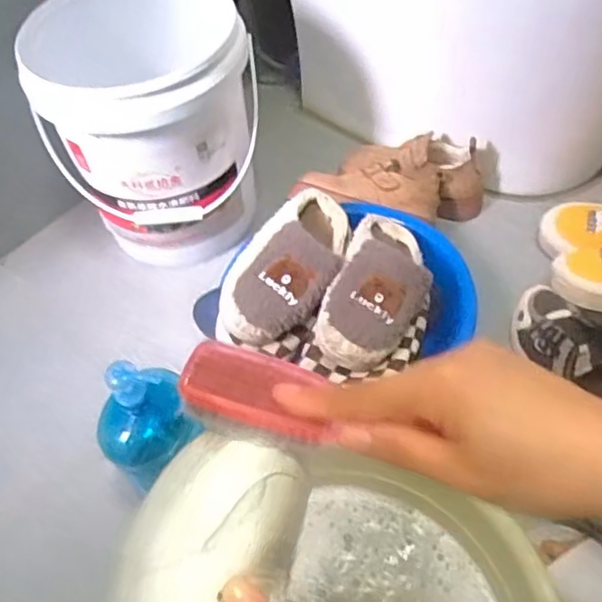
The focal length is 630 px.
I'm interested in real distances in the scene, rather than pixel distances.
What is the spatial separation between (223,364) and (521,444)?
149 mm

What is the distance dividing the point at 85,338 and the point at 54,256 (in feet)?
0.561

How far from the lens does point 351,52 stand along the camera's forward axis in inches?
40.83

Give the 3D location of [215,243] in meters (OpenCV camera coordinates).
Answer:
(-0.138, -0.092, 1.022)

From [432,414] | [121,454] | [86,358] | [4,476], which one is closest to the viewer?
[432,414]

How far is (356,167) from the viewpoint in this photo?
1006mm

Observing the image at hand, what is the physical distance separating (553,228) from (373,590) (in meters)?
0.583

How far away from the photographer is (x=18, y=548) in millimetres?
779

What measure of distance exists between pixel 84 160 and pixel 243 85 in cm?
24.7

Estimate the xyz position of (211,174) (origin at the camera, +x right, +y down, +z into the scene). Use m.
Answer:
(-0.127, -0.180, 0.894)

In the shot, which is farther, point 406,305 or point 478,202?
point 478,202

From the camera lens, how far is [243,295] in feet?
2.472

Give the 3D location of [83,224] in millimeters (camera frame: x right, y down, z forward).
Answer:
(-366, -130, 1065)

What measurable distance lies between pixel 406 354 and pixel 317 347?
0.355 feet

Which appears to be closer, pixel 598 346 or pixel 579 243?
pixel 598 346

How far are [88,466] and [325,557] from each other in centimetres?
34.8

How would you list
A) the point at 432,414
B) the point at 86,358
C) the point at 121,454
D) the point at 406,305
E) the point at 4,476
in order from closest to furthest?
the point at 432,414
the point at 121,454
the point at 406,305
the point at 4,476
the point at 86,358

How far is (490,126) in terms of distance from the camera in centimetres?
101.1

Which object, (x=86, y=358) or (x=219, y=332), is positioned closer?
(x=219, y=332)

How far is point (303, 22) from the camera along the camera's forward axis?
3.451ft

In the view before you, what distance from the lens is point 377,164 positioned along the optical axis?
3.214ft

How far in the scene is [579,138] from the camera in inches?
40.02

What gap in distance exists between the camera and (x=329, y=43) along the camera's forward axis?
1050 millimetres
